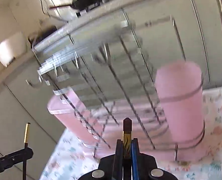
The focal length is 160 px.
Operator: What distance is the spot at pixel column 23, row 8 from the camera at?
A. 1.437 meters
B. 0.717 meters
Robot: A. 1.437 meters
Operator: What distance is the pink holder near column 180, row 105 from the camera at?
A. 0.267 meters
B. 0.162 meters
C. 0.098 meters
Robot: B. 0.162 meters
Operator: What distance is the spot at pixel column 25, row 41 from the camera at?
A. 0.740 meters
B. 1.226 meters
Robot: B. 1.226 meters
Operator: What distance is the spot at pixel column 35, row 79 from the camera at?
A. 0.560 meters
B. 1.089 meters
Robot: B. 1.089 meters
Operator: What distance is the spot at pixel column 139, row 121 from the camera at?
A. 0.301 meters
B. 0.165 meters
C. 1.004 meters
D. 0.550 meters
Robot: A. 0.301 meters
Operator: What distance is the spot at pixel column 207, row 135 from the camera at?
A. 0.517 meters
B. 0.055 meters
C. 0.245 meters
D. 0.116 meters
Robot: C. 0.245 meters
